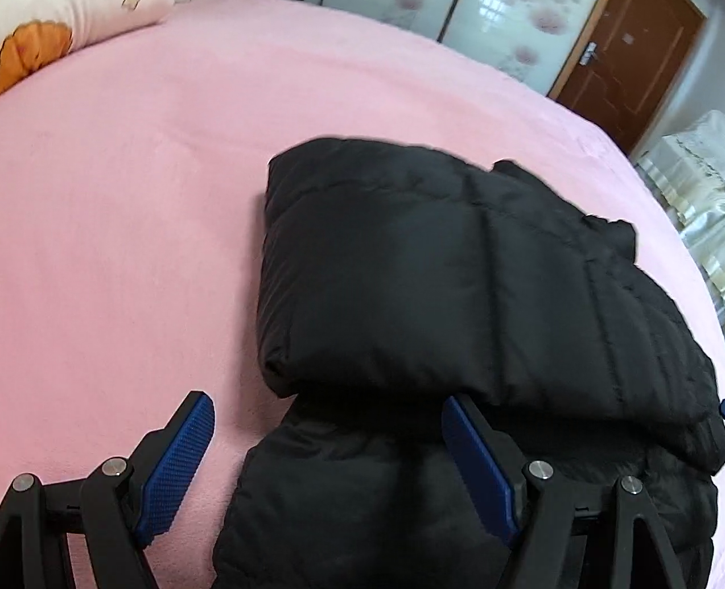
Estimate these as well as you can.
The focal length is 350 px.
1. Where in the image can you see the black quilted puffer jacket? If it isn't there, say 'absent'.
column 439, row 289
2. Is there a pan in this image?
no
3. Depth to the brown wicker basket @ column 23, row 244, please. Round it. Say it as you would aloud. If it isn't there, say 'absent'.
absent
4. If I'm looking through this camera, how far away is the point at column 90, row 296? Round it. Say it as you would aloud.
seven inches
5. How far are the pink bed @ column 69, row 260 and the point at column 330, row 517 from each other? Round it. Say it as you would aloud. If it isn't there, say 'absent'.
nine inches
